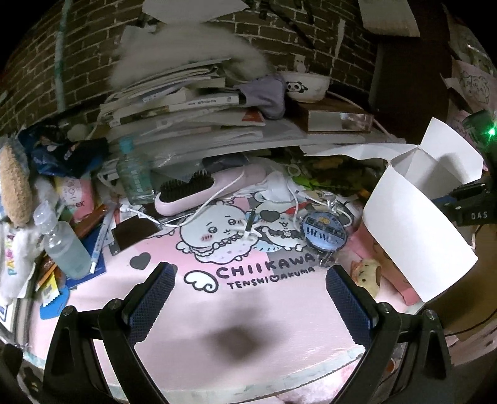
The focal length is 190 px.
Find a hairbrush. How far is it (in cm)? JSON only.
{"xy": [178, 197], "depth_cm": 25.2}
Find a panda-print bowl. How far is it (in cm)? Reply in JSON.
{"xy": [304, 87], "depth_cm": 29.2}
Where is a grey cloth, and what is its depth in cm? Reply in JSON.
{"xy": [264, 93], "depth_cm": 30.5}
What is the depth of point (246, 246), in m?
0.237
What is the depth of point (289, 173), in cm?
35.6
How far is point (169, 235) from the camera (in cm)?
23.8
